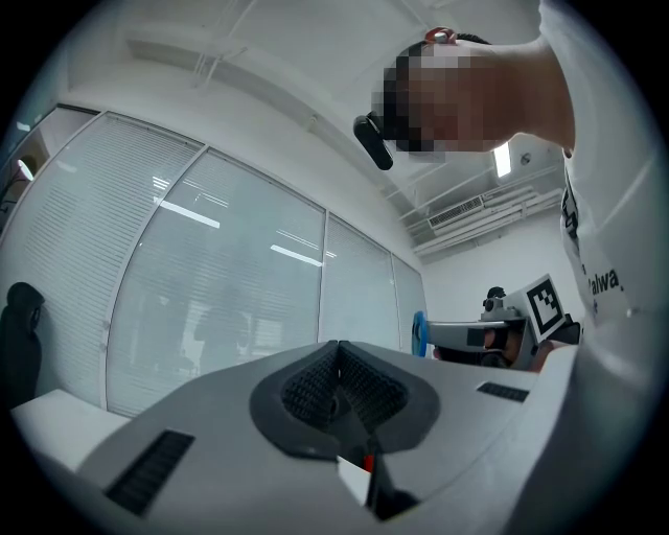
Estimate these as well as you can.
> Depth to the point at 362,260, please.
1.46 metres
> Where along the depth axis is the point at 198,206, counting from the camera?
0.65 metres
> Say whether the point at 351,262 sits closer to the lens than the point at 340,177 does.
yes
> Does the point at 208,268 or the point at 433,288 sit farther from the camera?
the point at 433,288
